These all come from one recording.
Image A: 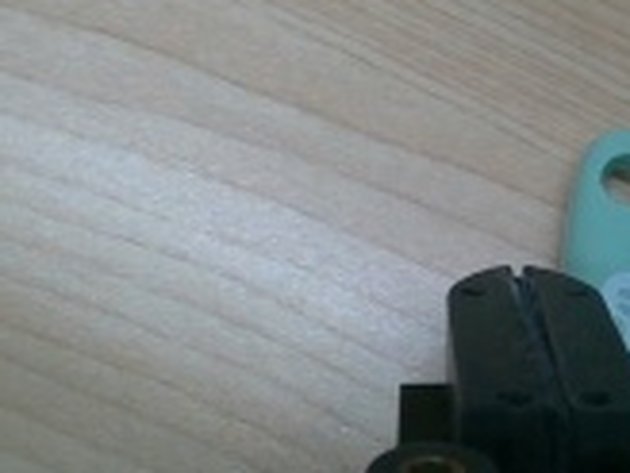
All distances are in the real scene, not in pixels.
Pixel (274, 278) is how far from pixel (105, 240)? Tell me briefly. Close to 1.0 in.
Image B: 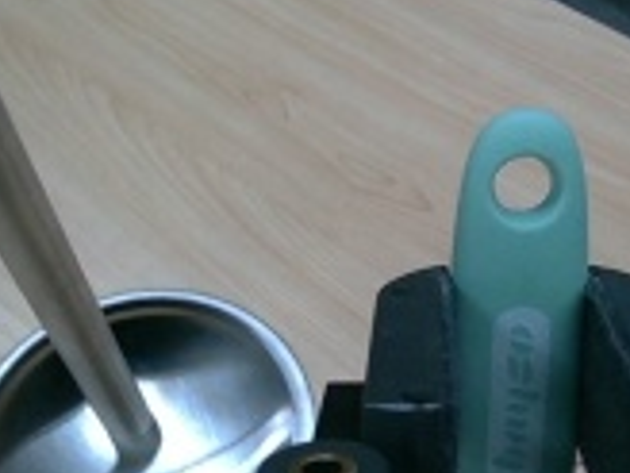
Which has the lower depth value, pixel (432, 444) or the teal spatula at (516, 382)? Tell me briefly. The closer one is pixel (432, 444).
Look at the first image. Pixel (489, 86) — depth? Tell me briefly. It's 5.0 in away.
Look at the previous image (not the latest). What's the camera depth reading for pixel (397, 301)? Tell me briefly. 4.7 in or so.
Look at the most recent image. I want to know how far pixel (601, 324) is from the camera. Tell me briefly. About 3.5 in from the camera.
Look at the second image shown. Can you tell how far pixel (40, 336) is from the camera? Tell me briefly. Its depth is about 15.5 in.
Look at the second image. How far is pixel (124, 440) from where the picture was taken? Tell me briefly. That's 13.6 in.
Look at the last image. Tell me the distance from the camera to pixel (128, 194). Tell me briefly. Estimated at 17.6 in.
